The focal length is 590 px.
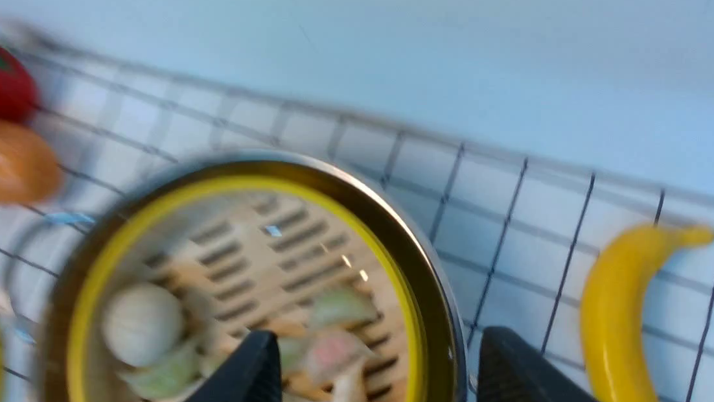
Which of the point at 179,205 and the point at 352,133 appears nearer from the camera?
the point at 179,205

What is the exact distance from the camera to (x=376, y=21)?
13.68 inches

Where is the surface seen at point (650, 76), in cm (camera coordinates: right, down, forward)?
(15.7, -6.6, 31.7)

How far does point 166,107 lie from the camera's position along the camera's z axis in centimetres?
50.9

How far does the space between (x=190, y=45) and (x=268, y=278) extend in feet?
0.63

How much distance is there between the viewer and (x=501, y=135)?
1.399 feet

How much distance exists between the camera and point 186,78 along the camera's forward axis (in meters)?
0.50

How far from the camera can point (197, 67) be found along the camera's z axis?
0.48 m

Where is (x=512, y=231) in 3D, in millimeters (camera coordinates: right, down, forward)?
(114, 23, 433)

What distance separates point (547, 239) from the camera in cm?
42.7

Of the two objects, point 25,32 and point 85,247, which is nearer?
point 85,247

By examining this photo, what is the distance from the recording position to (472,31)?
328 millimetres

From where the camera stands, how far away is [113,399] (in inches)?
14.38

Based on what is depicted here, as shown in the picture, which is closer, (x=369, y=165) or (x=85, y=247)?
(x=85, y=247)

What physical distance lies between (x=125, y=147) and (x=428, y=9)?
303 millimetres

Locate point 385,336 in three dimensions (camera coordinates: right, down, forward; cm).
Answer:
(1.6, 7.8, 33.7)

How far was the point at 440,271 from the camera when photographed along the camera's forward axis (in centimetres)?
34.8

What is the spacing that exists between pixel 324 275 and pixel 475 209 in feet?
0.46

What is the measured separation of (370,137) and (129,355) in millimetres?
239

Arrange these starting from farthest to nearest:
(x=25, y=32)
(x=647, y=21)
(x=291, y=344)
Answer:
1. (x=25, y=32)
2. (x=291, y=344)
3. (x=647, y=21)

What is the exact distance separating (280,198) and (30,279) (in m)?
0.24

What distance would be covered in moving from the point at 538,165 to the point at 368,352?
20.5 centimetres

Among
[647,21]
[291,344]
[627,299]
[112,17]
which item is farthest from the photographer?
[112,17]
